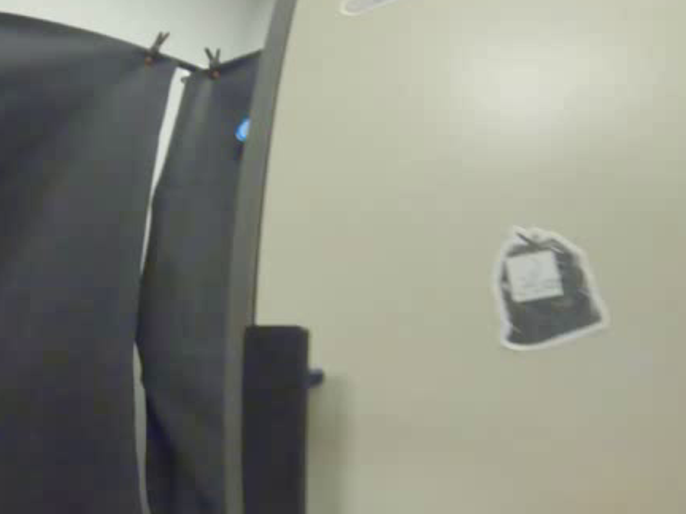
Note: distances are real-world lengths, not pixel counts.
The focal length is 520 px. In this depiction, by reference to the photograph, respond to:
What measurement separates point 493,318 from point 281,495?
12.1 centimetres

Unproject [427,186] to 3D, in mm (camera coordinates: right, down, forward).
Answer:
(38, -38, 234)

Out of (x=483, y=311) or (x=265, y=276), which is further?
(x=265, y=276)

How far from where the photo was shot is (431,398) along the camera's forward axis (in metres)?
0.20

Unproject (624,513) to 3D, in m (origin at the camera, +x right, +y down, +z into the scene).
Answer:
(0.108, 0.103, 0.148)

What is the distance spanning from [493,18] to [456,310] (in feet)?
0.61

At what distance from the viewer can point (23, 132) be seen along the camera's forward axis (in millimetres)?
776

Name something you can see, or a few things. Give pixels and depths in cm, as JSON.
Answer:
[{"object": "cabinet door", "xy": [626, 357], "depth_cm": 16.7}, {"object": "dark handle", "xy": [275, 473], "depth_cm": 18.9}]

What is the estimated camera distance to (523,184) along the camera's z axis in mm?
210

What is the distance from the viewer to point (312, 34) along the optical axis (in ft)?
1.03

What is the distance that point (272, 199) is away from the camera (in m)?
0.28

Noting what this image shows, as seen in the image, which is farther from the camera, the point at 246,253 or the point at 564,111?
the point at 246,253

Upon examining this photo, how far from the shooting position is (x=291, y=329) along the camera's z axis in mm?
201

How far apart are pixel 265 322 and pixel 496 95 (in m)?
0.17

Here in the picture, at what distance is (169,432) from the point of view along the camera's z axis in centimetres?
83.4

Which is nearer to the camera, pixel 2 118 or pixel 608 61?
pixel 608 61

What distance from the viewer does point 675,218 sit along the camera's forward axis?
0.560ft

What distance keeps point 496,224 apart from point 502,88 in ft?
0.27
